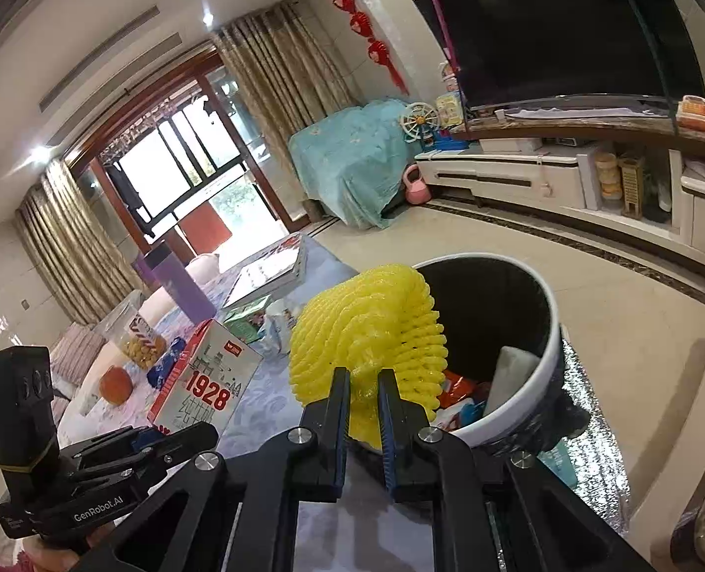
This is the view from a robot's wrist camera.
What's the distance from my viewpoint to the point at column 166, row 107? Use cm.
237.0 cm
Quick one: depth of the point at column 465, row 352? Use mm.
316 mm
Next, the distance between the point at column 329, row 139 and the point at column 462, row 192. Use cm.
102.9 cm
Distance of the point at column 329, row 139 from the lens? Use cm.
200.9 cm
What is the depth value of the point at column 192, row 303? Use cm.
54.2 cm
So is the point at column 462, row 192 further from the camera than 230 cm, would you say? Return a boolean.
False
